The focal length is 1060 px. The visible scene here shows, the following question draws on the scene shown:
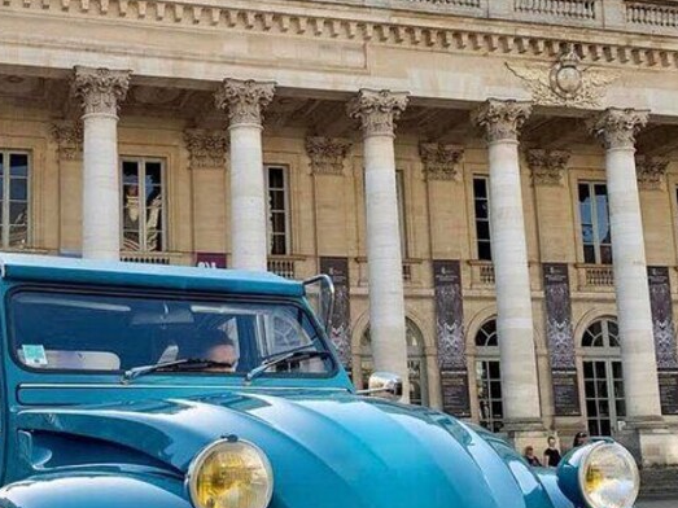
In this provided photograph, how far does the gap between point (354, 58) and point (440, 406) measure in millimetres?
9542

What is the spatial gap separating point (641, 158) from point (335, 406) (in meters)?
31.3

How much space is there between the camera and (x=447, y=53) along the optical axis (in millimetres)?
27669

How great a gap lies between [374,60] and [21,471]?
23.9 meters

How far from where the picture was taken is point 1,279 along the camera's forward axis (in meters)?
4.45

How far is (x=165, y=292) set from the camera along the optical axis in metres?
4.78

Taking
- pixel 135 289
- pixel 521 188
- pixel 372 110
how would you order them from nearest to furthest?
pixel 135 289, pixel 372 110, pixel 521 188

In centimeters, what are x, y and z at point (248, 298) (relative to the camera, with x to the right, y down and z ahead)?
(-43, 21, 506)

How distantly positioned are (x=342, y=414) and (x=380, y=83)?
78.0ft

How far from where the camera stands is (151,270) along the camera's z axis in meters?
4.82

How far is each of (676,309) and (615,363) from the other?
268cm

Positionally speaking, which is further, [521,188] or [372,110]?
[521,188]

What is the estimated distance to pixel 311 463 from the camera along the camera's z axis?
3.22 metres

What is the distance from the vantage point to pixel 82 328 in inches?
176

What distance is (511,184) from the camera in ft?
89.5

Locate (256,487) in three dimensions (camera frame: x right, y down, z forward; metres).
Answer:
(-0.24, 0.69, 3.09)

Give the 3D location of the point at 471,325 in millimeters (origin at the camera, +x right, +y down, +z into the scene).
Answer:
(3750, 2048, 30388)

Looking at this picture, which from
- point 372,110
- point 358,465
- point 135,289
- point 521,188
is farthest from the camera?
point 521,188

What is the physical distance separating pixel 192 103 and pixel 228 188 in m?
2.44

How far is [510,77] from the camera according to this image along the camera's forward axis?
92.2 ft

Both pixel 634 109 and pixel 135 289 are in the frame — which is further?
pixel 634 109

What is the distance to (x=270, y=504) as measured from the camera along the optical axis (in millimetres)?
3161

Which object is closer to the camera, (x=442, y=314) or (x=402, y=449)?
(x=402, y=449)
